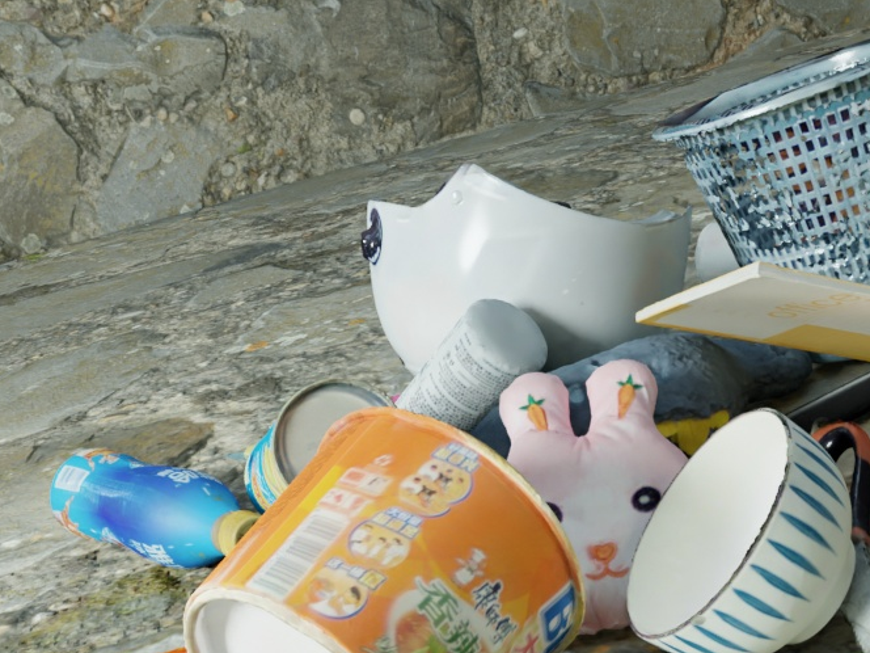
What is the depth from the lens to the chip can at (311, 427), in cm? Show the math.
Edges: (248, 495), (373, 391)
Real size parallel to the image plane ≈ 9.5 cm
Size in pixels = sqrt((373 - 248)^2 + (495 - 391)^2) = 163 px
Focal length ≈ 1200 px
Depth = focal length * real size / size in pixels = 1200 * 9.5 / 163 = 69.9 cm
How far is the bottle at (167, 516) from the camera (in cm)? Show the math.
Edges: (56, 470), (240, 538)
Real size parallel to the image plane ≈ 13.0 cm
Size in pixels = sqrt((240 - 56)^2 + (538 - 470)^2) = 196 px
Depth = focal length * real size / size in pixels = 1200 * 13.0 / 196 = 79.6 cm
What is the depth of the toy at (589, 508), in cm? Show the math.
Edges: (527, 373), (627, 625)
Real size parallel to the image plane ≈ 14.2 cm
Size in pixels = sqrt((627 - 527)^2 + (625 - 373)^2) = 271 px
Depth = focal length * real size / size in pixels = 1200 * 14.2 / 271 = 62.9 cm
